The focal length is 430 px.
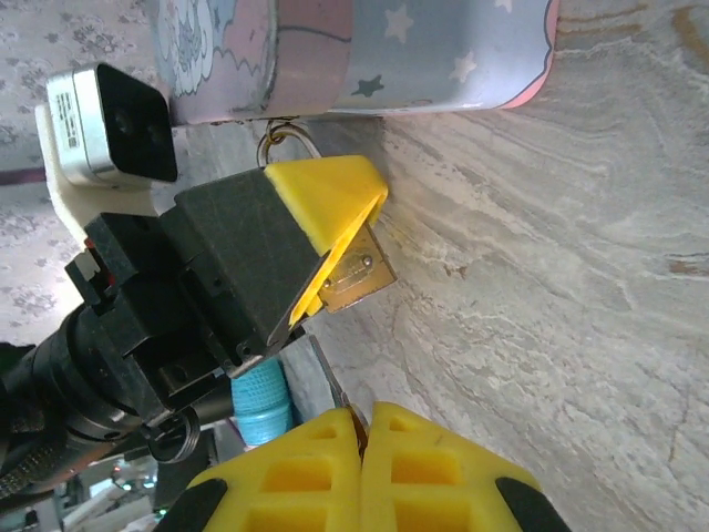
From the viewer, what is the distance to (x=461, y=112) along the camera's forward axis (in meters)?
0.14

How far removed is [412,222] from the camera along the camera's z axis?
0.17 meters

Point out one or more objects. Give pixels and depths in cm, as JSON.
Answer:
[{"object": "small brass padlock", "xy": [357, 276], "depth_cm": 16.3}]

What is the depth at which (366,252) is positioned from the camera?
163 mm

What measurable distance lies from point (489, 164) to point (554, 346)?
5.7 centimetres

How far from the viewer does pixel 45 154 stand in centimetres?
15.7

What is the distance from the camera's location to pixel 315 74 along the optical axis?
0.09m

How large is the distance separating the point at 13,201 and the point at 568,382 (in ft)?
2.27

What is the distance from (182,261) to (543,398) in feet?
0.41

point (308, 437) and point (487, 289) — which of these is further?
point (487, 289)

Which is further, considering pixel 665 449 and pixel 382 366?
pixel 382 366

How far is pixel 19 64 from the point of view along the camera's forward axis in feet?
1.75

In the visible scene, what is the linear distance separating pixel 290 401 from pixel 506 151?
0.941 feet

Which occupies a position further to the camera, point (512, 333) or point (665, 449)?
point (512, 333)

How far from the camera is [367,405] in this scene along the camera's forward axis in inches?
9.09

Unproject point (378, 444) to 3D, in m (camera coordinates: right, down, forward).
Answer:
(0.004, 0.030, 0.073)

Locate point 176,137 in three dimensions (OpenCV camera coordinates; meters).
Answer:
(-0.273, -0.196, 0.655)

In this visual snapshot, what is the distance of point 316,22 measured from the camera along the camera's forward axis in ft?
0.26
